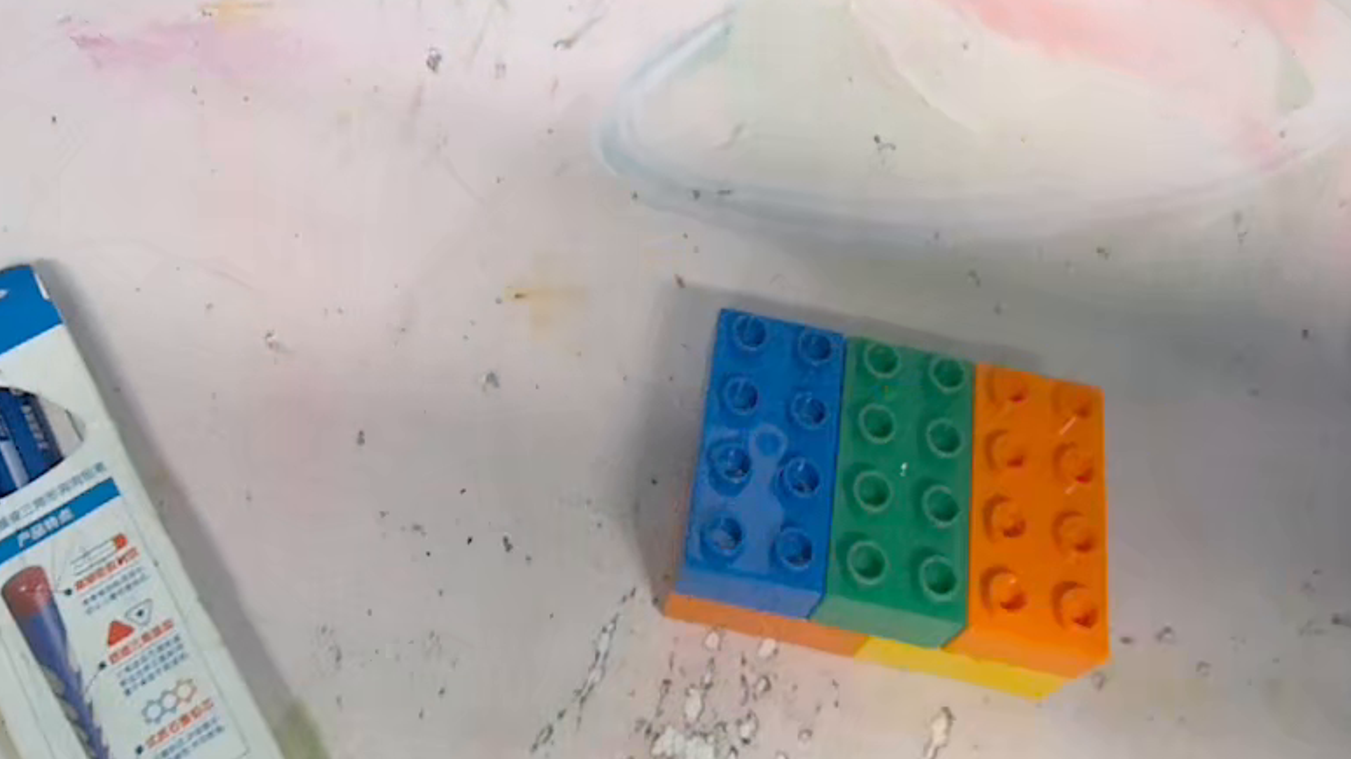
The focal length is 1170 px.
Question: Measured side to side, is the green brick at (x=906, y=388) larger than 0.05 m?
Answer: No

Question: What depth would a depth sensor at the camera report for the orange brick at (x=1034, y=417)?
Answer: Around 0.285 m.

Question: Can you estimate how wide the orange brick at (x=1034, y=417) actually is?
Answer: Something like 0.032 m.

